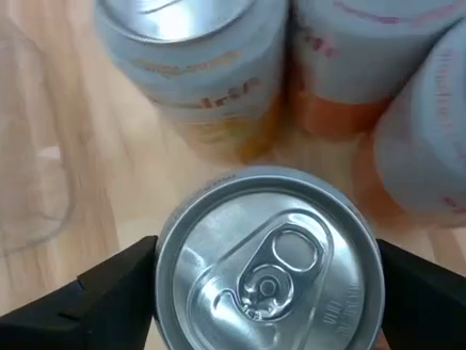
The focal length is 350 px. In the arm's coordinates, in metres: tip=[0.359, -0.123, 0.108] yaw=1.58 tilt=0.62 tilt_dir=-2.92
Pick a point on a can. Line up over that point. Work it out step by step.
Can: at (269, 291)
Going straight down, the gripper lands at: (265, 256)
Offset right in the image: about 0.002 m
Offset up in the image: about -0.010 m
Image right, in the arm's axes = (cos(yaw), sin(yaw)) = (cos(1.58), sin(1.58)) = (-0.009, 1.000)
Image up, in the arm's axes = (-sin(yaw), cos(yaw)) = (-1.000, -0.009)
Move = offset right * image right + offset up * image up = 0.002 * (-0.009, 1.000) + (-0.010) * (-1.000, -0.009) = (0.010, 0.002) m
Goal = tip + move = (0.359, -0.123) + (0.010, 0.002) = (0.369, -0.121) m
Length of the move = sqrt(0.010^2 + 0.002^2) = 0.010 m
Lined up before the move (within 0.02 m)? 0.010 < 0.02, so yes
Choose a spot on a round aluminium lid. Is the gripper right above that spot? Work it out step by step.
Round aluminium lid: at (153, 20)
Going straight down, the gripper lands at: (265, 256)
Offset right in the image: about -0.030 m
Offset up in the image: about 0.068 m
Image right, in the arm's axes = (cos(yaw), sin(yaw)) = (cos(1.58), sin(1.58)) = (-0.009, 1.000)
Image up, in the arm's axes = (-sin(yaw), cos(yaw)) = (-1.000, -0.009)
Move = offset right * image right + offset up * image up = -0.030 * (-0.009, 1.000) + 0.068 * (-1.000, -0.009) = (-0.068, -0.031) m
Goal = tip + move = (0.359, -0.123) + (-0.068, -0.031) = (0.291, -0.154) m
Length of the move = sqrt((-0.068)^2 + (-0.031)^2) = 0.075 m
Lined up (within 0.02 m)? 0.075 >= 0.02, so no
